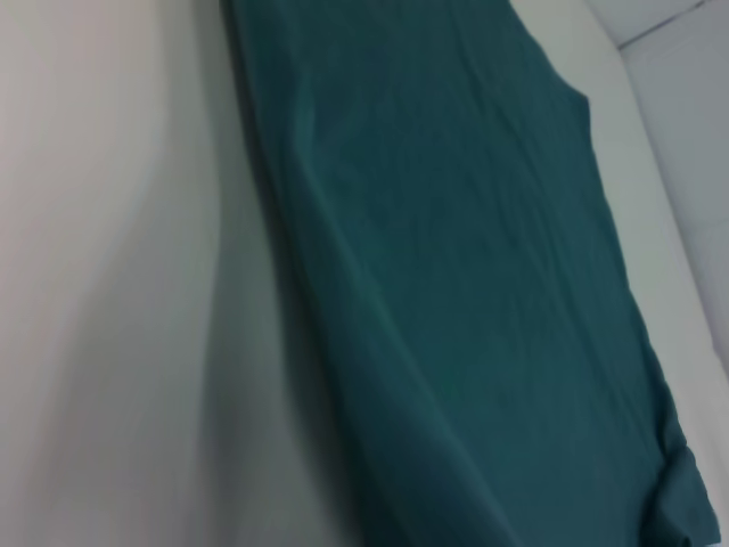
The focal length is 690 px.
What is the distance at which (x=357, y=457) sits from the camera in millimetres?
270

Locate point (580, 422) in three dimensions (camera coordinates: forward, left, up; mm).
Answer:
(461, -147, -95)

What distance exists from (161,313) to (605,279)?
503mm

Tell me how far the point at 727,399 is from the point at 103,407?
0.884m

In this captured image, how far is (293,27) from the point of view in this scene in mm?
351

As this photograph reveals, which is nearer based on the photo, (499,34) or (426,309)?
(426,309)

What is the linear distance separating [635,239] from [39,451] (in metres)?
0.754

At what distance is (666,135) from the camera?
1.126m

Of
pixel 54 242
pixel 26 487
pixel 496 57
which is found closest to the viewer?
pixel 26 487

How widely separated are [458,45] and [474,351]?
0.925 feet

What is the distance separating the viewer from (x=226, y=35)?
0.308 metres

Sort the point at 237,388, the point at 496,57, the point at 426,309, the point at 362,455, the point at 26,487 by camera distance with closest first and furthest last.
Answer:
the point at 26,487
the point at 237,388
the point at 362,455
the point at 426,309
the point at 496,57

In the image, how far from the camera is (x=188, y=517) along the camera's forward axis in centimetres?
20.2

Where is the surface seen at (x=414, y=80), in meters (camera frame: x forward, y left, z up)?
(0.455, -0.037, 0.130)

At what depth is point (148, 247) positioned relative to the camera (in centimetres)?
22.8

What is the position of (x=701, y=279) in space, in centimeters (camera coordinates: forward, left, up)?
(100.9, -49.5, -0.2)

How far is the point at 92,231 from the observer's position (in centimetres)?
21.3

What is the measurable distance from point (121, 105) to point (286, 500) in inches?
5.79

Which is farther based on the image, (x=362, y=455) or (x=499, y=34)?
(x=499, y=34)

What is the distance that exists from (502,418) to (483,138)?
23.2 cm

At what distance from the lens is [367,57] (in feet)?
1.345

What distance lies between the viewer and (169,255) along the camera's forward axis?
0.767 ft

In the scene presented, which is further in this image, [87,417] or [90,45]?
[90,45]
